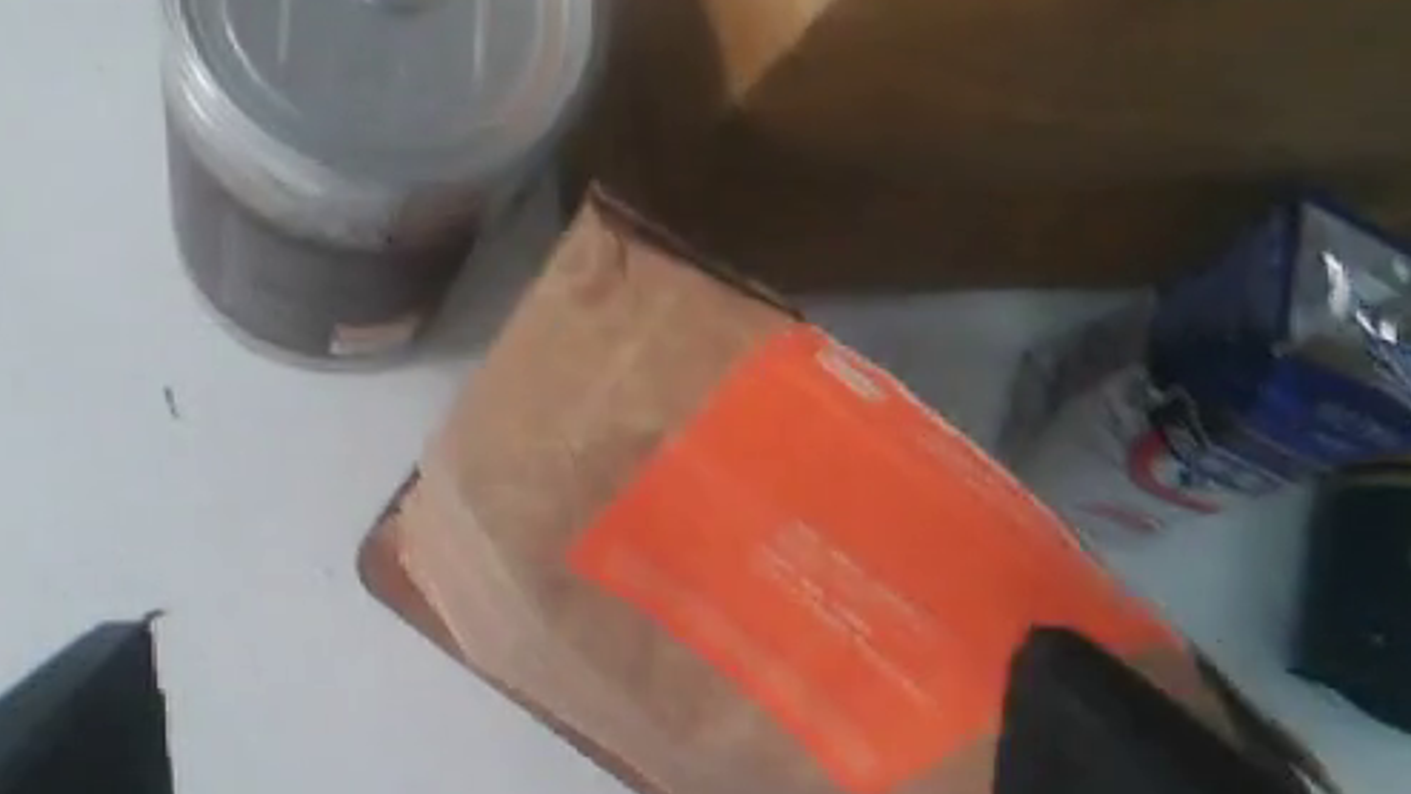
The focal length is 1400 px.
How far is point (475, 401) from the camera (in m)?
0.231
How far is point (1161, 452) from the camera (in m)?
0.318
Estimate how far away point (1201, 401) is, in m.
0.301
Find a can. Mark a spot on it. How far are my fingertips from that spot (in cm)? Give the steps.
Where the fingertips would meet: pixel (592, 725), depth ≈ 12.0 cm
Can: pixel (384, 1), depth ≈ 24.0 cm
Ahead = object depth − fingertip depth = 24.0 − 12.0 = 12.0 cm
Right of the fingertips ≈ -3.4 cm
Down from the fingertips ≈ -9.1 cm
Total distance = √(ahead² + right² + down²) = √(12.0² + (-3.4)² + (-9.1)²) = 15.4 cm
